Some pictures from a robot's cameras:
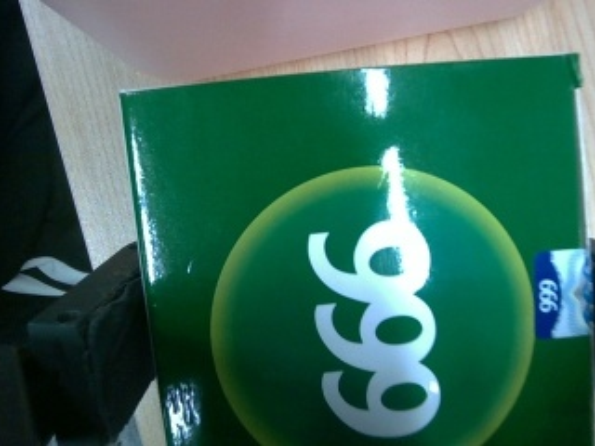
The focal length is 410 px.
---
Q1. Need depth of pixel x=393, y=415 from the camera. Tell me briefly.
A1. Close to 0.068 meters.

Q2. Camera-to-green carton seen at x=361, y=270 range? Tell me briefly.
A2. 0.062 meters or so.

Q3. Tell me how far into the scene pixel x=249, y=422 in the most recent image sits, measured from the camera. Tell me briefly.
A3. About 0.064 meters.

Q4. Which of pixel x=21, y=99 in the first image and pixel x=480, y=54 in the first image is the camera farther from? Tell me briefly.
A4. Pixel x=21, y=99 in the first image.

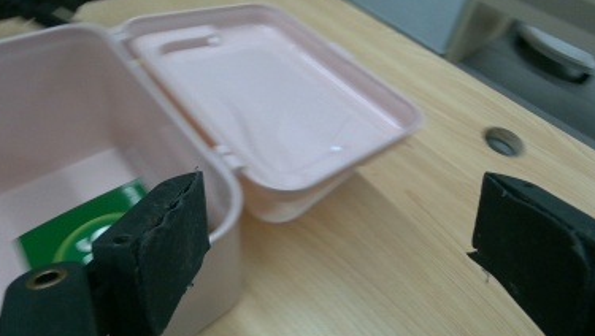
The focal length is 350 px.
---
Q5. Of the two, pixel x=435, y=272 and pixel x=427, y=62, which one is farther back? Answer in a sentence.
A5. The more distant is pixel x=427, y=62.

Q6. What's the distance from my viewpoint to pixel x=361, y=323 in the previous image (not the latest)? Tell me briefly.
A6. Around 0.068 meters.

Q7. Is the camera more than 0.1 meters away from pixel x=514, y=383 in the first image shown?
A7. No.

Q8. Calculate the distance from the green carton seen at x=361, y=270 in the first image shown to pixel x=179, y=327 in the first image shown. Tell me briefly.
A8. Estimated: 0.030 meters.

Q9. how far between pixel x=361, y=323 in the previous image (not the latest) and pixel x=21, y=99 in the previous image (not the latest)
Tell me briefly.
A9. About 0.195 meters apart.

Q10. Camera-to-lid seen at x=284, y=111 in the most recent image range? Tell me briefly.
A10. About 0.284 meters from the camera.

